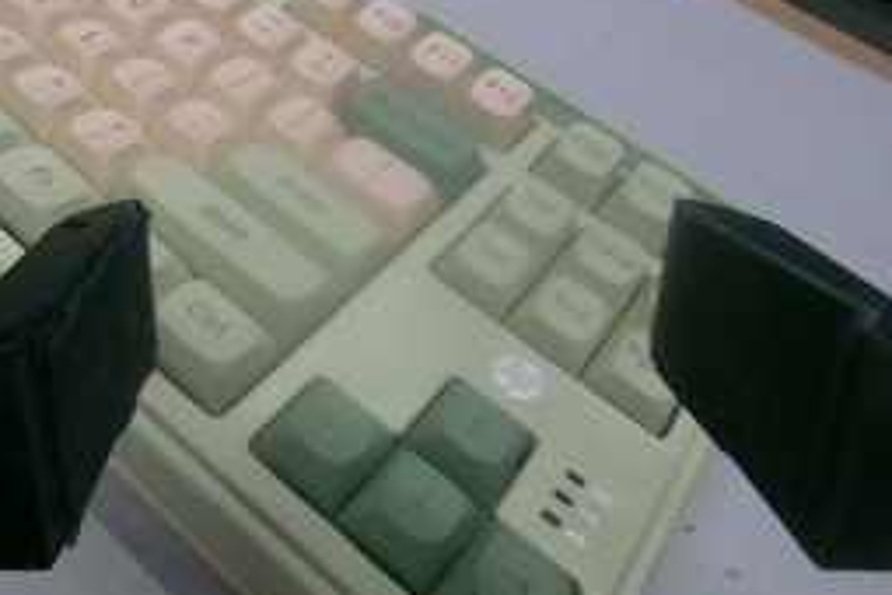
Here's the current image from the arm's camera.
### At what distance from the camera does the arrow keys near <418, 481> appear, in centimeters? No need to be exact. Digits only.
13

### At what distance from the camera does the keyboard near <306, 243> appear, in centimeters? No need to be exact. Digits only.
16

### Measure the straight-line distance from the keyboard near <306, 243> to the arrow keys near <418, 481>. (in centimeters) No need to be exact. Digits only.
5

